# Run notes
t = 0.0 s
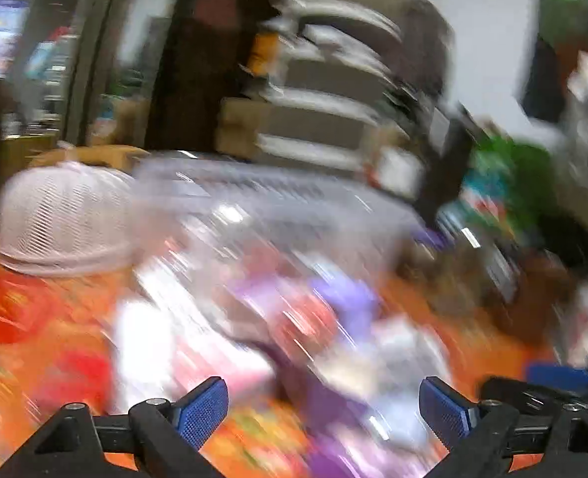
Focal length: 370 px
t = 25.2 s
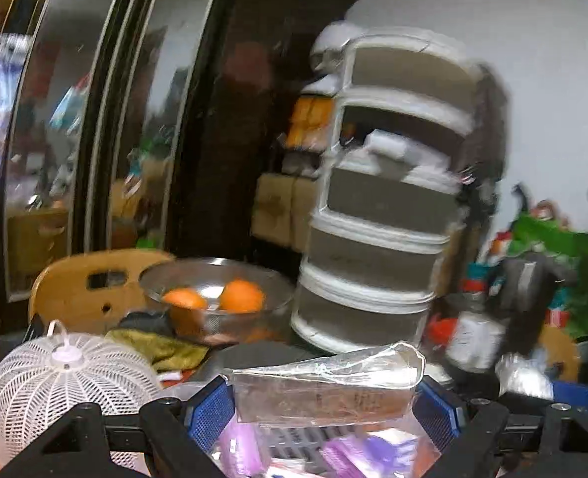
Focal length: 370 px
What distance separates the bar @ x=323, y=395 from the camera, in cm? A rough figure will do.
13
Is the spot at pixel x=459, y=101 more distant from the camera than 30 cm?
yes
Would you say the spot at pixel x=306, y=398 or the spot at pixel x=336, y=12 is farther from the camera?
spot at pixel x=336, y=12
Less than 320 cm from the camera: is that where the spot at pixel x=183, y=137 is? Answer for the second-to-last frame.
yes
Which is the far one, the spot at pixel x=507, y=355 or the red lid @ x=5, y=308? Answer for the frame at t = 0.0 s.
spot at pixel x=507, y=355
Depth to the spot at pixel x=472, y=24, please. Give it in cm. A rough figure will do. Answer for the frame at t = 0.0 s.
118
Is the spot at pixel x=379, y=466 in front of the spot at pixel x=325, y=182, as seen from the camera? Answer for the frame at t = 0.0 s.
yes
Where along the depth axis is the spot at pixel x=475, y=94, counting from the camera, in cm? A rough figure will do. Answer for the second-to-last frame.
124
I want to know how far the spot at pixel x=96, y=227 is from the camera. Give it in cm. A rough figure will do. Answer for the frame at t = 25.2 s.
98
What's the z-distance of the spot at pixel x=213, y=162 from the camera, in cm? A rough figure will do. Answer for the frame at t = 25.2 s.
123
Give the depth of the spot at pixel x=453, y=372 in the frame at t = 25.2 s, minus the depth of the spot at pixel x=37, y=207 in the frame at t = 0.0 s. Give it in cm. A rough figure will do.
8
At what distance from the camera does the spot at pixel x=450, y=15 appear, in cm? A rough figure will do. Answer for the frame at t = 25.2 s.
122
